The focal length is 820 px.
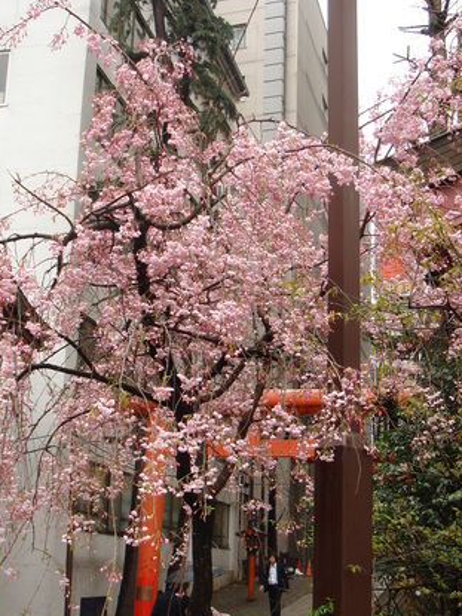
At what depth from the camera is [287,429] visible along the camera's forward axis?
5.67 meters

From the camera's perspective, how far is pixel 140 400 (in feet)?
20.4

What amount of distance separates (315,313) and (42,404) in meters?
10.5

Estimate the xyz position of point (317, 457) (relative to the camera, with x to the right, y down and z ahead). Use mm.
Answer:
(498, 868, 4724)

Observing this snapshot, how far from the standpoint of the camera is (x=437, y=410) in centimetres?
725

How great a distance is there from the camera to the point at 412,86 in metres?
8.35

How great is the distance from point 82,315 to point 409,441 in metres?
3.40

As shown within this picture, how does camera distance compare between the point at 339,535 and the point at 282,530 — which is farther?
the point at 282,530

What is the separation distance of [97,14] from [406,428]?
13279 mm

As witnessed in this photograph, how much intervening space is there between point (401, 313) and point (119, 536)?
538 inches

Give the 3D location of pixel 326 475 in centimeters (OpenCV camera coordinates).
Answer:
(55, 98, 475)

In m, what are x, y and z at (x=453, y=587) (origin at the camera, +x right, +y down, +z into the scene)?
(1.89, 2.36, 6.88)

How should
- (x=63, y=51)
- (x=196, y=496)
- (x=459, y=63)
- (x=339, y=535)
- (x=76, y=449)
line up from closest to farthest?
(x=339, y=535)
(x=196, y=496)
(x=76, y=449)
(x=459, y=63)
(x=63, y=51)

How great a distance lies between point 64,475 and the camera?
6614 mm

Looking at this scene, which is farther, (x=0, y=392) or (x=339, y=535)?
(x=0, y=392)

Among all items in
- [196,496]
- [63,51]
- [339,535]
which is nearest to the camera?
[339,535]

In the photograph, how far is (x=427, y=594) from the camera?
718 centimetres

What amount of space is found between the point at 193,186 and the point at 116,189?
27.1 inches

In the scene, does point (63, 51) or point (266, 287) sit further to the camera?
point (63, 51)

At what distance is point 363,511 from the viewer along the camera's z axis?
184 inches

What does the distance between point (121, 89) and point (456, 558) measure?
5014 mm

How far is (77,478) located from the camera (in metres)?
6.94

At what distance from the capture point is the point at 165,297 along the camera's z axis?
5.92 meters
